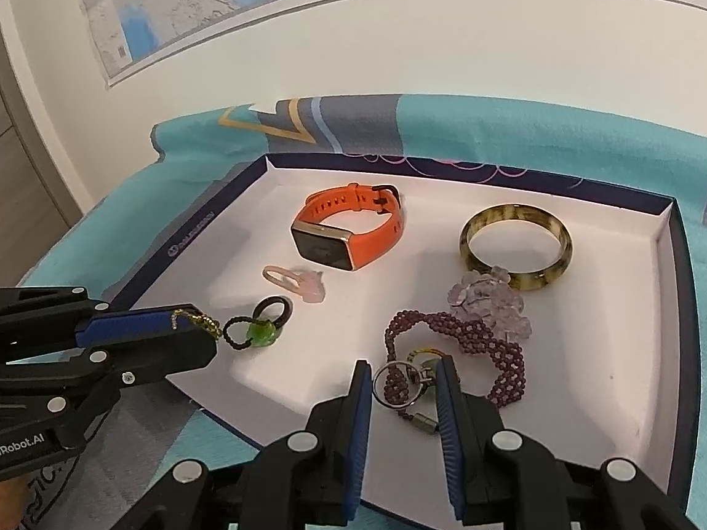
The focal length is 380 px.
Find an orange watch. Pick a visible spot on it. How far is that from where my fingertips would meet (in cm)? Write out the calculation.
Where the fingertips would meet: pixel (404, 381), depth ≈ 12.9 cm
Orange watch: pixel (328, 245), depth ≈ 20.2 cm
Forward = object depth - fingertip depth = 20.2 - 12.9 = 7.3 cm
Right of the fingertips ≈ -4.0 cm
Down from the fingertips ≈ -5.4 cm
Total distance = sqrt(forward^2 + right^2 + down^2) = sqrt(7.3^2 + (-4.0)^2 + (-5.4)^2) = 9.9 cm
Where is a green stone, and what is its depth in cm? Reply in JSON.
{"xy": [260, 334], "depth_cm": 17.8}
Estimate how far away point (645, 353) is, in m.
0.14
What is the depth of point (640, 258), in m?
0.18
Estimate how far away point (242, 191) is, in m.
0.27
